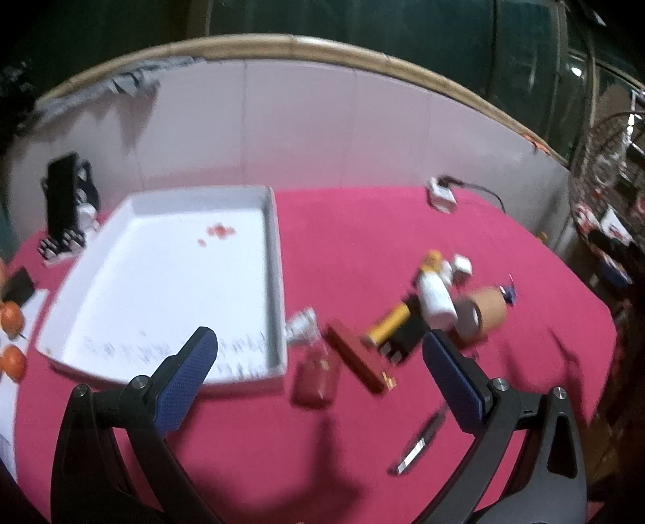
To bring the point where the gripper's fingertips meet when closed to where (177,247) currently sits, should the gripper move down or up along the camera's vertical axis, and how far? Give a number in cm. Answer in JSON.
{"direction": "up", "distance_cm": 5.7}

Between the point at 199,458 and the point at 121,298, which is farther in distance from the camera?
the point at 121,298

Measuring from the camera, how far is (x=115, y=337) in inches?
6.89

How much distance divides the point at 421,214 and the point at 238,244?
33.5 cm

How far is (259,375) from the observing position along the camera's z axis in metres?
0.15

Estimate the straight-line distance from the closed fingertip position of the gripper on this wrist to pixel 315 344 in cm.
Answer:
9.1

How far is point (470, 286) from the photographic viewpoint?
0.957 ft

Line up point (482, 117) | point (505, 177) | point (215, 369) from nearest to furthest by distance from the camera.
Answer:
point (215, 369)
point (482, 117)
point (505, 177)

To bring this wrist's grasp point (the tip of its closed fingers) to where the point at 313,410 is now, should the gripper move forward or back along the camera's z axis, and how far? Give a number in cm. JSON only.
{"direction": "forward", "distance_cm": 3.6}

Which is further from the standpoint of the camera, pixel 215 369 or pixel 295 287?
pixel 295 287

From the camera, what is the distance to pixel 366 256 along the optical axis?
0.32 metres

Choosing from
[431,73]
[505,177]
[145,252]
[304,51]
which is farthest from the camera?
[505,177]

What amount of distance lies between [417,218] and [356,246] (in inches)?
6.46

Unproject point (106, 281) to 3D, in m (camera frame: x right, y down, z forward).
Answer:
(-0.264, 0.021, 0.224)

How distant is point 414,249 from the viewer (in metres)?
0.35

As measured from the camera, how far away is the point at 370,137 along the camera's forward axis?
447 mm

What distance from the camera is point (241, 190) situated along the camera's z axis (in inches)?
14.60

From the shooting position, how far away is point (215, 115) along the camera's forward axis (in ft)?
1.08

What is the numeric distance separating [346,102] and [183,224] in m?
0.35

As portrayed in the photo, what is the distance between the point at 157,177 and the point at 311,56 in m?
0.35

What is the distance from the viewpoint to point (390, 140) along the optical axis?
464 mm

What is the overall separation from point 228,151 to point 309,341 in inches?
13.44

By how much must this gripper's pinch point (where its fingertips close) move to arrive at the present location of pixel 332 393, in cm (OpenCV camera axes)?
(1.0, 6.0, 3.3)

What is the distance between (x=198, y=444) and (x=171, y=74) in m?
0.47

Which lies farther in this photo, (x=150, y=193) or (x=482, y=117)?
(x=482, y=117)

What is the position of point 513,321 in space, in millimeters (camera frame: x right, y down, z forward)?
(253, 75, 244)

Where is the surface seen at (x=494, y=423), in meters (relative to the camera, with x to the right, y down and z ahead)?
(0.050, 0.045, 0.046)
